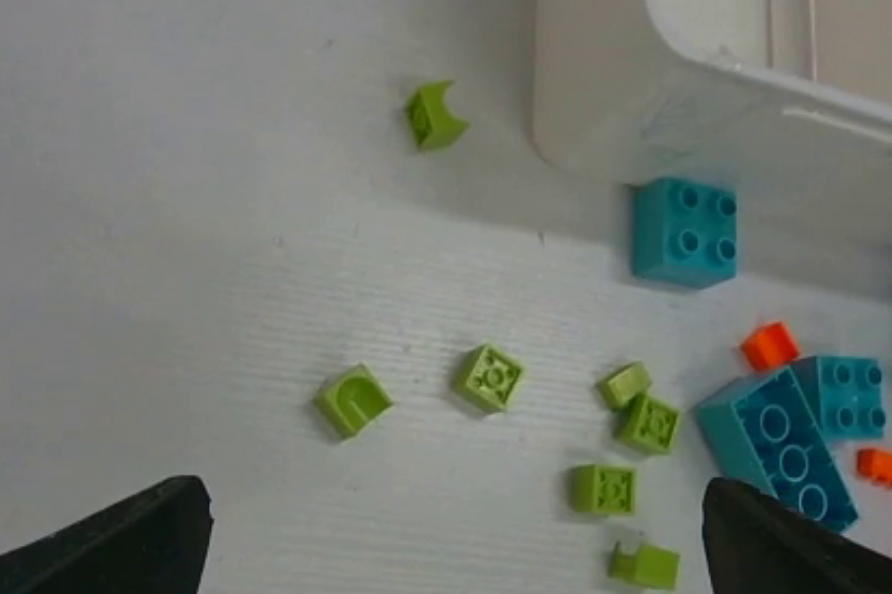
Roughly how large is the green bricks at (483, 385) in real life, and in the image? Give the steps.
Real span ~ 2.0 cm
Opposite edges: (473, 406), (501, 350)
Apparent span = sqrt((501 - 473)**2 + (406 - 350)**2) = 63 px
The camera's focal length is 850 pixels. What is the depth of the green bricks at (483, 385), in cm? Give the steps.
Distance = focal length * real span / apparent span = 850 * 2.0 / 63 = 27.0 cm
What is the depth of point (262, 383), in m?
0.25
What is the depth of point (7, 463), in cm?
22.0
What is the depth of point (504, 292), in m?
0.28
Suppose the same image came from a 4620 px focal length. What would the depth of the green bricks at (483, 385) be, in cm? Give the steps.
Distance = focal length * real span / apparent span = 4620 * 2.0 / 63 = 146.7 cm
